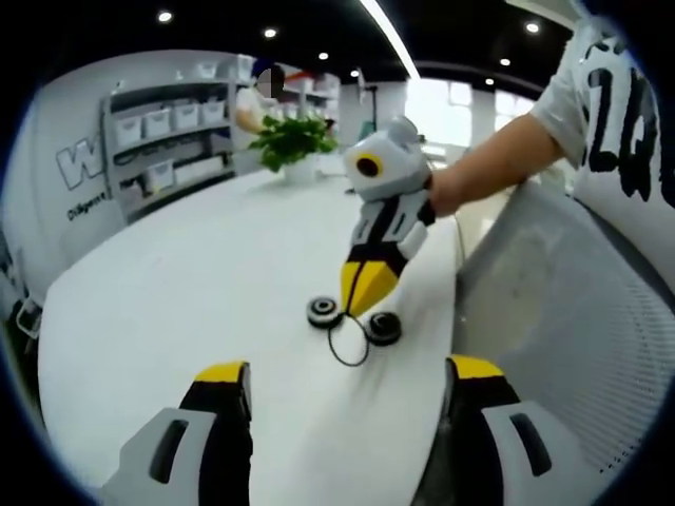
i need the depth for the surface at (284, 286)
Reply in plain English. The camera is 0.319 meters from the surface at (284, 286).
ok so the surface at (299, 89) and the surface at (302, 419), which one is further away from the camera in this shot
Reply in plain English. The surface at (299, 89) is further away.
How far away from the viewer does the surface at (304, 241) sit? Reply in plain English. It's 0.437 meters away.
Depth reading at the surface at (535, 230)? Reply in plain English. Roughly 0.188 meters from the viewpoint.
Distance of the surface at (284, 286) relative to the surface at (304, 241)? Reply in plain English. Approximately 0.139 meters.
The surface at (413, 355) nearer to the lens than the surface at (302, 331)? Reply YES or NO. YES
How far is the surface at (299, 89) to the surface at (535, 230)? Reply in plain English. approx 3.771 meters
From the surface at (413, 355), how far is the surface at (302, 419)? Reply in plain English. They're about 0.130 meters apart.
